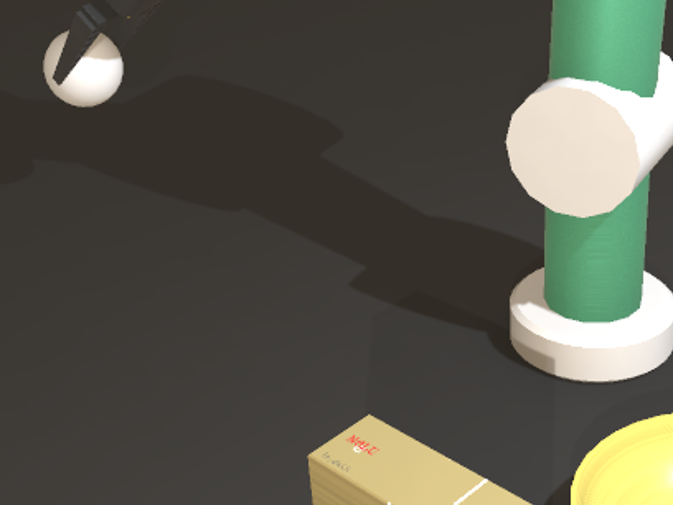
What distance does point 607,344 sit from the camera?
77.2cm

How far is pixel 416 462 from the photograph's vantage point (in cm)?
46.3

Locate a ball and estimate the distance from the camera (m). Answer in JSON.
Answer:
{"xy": [88, 73], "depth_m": 0.967}

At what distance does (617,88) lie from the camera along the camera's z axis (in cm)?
70.7

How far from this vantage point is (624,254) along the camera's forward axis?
2.521 ft

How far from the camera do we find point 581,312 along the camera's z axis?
0.790 meters

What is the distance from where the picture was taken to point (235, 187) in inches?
43.49

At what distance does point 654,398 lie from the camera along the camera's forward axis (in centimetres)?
77.0

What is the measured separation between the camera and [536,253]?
37.45 inches
